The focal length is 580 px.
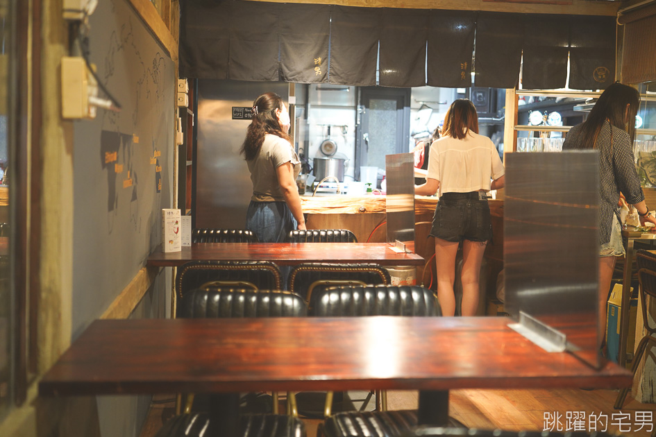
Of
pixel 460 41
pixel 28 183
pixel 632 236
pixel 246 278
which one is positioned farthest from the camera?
pixel 460 41

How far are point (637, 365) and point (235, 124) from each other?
401 centimetres

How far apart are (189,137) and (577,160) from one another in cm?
453

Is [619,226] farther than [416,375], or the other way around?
[619,226]

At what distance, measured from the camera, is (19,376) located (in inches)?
54.9

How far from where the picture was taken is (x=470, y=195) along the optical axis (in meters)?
4.27

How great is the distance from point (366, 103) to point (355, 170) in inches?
38.8

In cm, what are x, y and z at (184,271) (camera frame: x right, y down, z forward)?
(-69, 25, 278)

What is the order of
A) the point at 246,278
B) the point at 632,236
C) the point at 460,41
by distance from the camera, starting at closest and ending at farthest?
the point at 246,278 < the point at 632,236 < the point at 460,41

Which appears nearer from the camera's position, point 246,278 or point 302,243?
point 246,278

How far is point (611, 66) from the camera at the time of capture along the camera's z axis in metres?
5.46

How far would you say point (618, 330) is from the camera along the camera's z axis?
12.6 feet

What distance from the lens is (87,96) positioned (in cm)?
154

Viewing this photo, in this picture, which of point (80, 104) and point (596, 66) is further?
point (596, 66)

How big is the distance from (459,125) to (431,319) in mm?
2483

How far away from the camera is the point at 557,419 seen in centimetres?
327

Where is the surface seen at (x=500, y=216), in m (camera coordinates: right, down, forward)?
(1.56, -0.02, 5.27)

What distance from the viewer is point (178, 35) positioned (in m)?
5.07

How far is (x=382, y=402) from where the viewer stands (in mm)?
2686

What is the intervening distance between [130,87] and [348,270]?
1347mm

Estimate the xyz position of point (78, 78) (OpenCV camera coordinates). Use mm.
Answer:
(-651, -367, 1519)

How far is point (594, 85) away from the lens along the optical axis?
5461 mm

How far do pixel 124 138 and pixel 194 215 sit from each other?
3445 millimetres
